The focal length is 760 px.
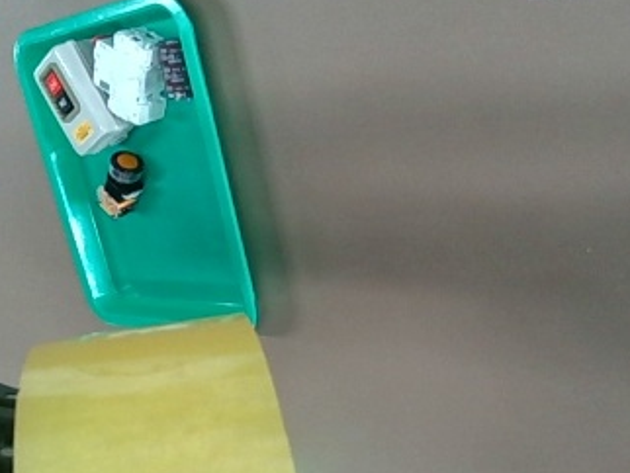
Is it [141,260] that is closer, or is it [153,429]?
[153,429]

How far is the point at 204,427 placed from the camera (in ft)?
0.410

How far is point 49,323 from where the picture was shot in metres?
1.022

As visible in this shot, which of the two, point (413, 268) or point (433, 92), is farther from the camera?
point (413, 268)

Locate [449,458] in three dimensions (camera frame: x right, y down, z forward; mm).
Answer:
(124, 207, 699)

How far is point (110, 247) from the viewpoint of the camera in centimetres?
87.2

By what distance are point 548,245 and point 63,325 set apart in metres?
0.677

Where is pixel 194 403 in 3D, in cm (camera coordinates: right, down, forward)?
(-2.1, 2.9, 12.9)

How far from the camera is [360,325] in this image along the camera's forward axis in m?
0.707

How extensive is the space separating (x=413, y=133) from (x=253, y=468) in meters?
0.511

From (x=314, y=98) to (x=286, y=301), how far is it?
0.206m

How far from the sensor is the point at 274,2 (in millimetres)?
643

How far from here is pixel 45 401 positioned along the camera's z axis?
0.420 ft

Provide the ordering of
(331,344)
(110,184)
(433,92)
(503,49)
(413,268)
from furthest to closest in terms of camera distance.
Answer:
(110,184), (331,344), (413,268), (433,92), (503,49)

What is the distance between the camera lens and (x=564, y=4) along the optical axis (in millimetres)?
521

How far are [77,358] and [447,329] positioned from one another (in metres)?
0.541

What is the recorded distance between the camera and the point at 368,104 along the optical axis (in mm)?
626

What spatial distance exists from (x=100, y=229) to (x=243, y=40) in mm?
314

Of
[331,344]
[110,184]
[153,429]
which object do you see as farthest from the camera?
[110,184]

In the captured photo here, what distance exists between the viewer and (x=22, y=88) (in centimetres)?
82.3

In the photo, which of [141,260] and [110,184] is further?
[141,260]

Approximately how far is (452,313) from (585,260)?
12.2 centimetres

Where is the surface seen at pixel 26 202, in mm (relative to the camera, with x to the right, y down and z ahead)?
(-371, -44, 955)
